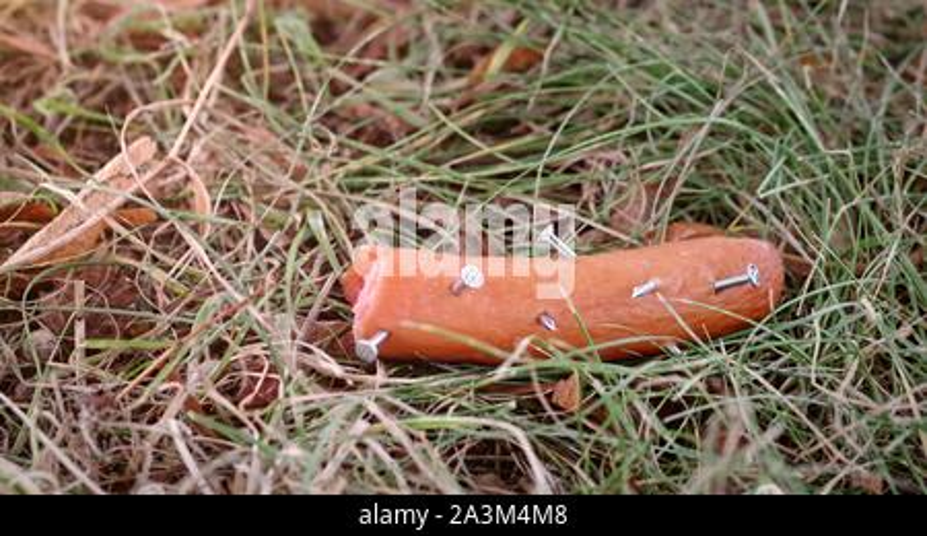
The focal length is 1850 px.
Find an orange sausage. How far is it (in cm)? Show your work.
Pixel: (561, 316)
Opposite edges: (355, 312), (779, 287)
Size in the image = sqrt((779 - 355)^2 + (312 - 287)^2) = 425 px
Actual size: about 10.0 cm
Distance = focal length * actual size / size in the image = 1850 * 10.0 / 425 = 43.5 cm
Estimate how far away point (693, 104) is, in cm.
51.8
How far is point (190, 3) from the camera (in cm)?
56.3
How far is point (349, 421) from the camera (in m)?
0.427
